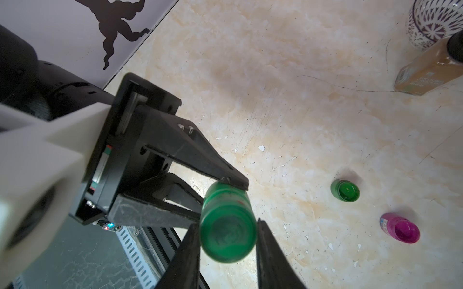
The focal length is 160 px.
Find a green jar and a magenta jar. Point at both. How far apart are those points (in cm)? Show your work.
Green jar: pixel (227, 223), depth ~ 8.7 cm
Magenta jar: pixel (398, 227), depth ~ 24.4 cm
Difference across the image ~ 27.1 cm
Depth difference = 24.4 - 8.7 = 15.7 cm
Total distance = sqrt(difference across the image**2 + depth difference**2) = sqrt(27.1**2 + 15.7**2) = 31.3 cm
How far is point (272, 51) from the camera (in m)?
0.365
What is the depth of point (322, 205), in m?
0.297
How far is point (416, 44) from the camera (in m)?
0.264
